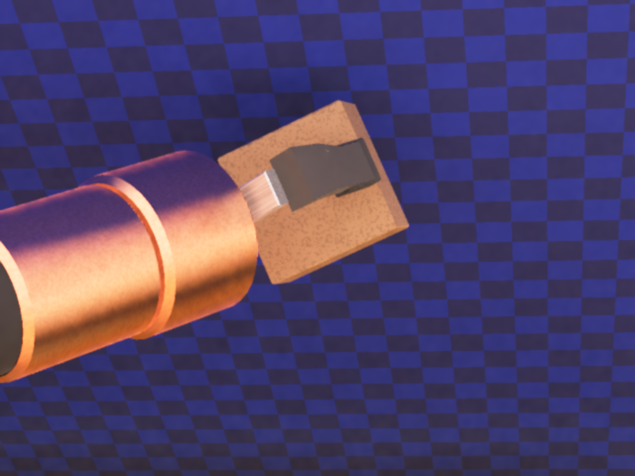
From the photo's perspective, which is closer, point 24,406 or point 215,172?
point 215,172

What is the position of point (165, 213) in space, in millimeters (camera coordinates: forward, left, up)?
(745, 62, 10)

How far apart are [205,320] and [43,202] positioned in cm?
31.3

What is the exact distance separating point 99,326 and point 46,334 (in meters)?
0.028

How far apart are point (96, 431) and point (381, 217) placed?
394mm

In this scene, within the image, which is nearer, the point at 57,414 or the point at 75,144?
the point at 75,144

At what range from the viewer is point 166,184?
0.756m

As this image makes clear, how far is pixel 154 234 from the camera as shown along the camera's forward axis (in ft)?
2.433

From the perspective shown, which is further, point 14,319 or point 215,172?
point 215,172

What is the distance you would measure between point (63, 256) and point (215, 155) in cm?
20.8

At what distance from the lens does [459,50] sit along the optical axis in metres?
0.833

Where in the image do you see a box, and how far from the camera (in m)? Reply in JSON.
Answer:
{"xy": [324, 218], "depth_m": 0.828}

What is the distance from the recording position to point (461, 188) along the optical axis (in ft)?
3.022

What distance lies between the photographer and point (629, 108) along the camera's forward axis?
0.862m

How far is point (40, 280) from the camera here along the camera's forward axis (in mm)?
702

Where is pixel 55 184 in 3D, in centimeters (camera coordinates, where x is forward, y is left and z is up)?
(93.6, 13.3, 2.7)

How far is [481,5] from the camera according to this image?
2.651ft

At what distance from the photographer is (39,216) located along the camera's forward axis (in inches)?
28.41
